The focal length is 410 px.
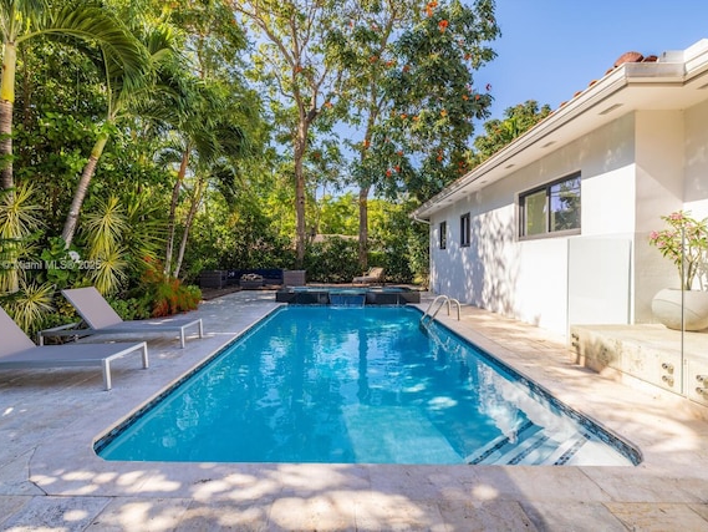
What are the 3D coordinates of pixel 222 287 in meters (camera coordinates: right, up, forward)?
(-5.71, -0.92, 17.34)

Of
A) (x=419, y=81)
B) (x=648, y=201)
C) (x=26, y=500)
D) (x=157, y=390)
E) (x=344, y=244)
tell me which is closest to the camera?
(x=26, y=500)

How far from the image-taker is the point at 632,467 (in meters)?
2.79

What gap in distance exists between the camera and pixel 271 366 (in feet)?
20.5

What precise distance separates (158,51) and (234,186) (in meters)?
4.86

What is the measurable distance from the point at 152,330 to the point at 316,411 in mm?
3020

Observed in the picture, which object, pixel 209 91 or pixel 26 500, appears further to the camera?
pixel 209 91

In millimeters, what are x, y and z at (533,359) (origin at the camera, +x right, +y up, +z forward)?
(2409, -1258, 5536)

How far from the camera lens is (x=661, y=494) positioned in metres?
2.48

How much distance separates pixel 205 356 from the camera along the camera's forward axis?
5.77 m

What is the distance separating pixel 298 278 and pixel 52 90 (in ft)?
36.3

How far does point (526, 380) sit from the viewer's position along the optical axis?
4.76 metres

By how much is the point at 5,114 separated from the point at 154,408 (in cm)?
505

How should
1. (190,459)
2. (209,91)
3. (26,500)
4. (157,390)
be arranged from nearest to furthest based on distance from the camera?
(26,500), (190,459), (157,390), (209,91)

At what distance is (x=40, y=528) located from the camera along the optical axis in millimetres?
2057

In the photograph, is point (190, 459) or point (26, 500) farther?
point (190, 459)

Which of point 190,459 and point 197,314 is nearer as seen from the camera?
point 190,459

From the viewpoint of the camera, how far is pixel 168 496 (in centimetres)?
237

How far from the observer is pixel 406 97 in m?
16.1

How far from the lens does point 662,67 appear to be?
4617 mm

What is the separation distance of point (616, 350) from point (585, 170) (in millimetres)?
3397

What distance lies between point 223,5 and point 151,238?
816cm

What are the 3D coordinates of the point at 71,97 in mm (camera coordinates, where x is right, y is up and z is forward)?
(-5335, 3170, 7492)
